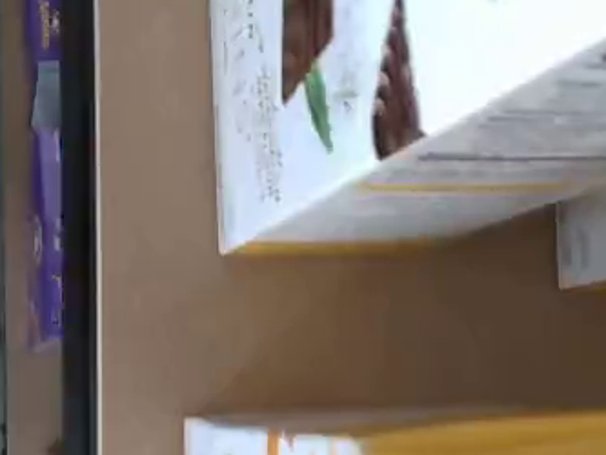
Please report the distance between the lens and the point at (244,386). Roughly 27.0 cm
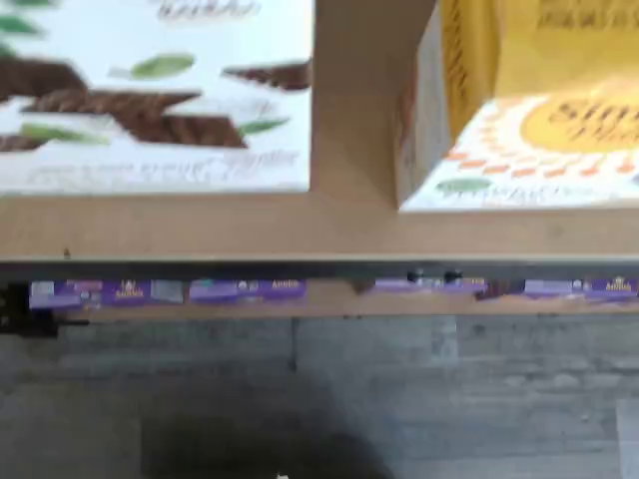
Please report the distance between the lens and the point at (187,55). Roughly 13.6 cm
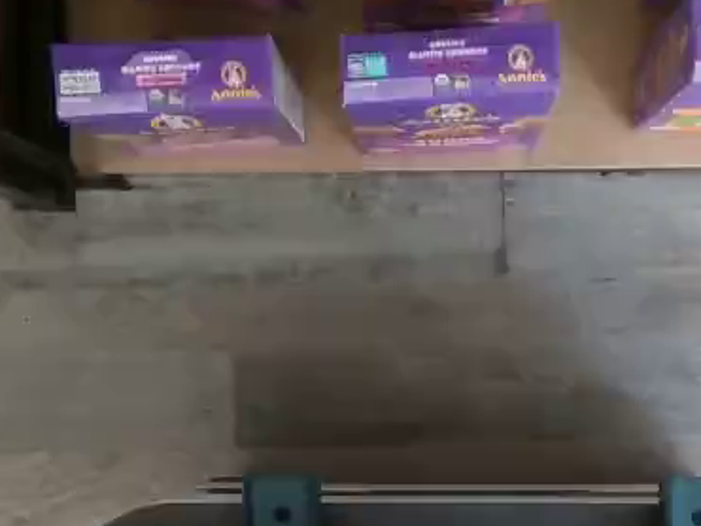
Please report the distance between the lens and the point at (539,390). Roughly 99.0 cm
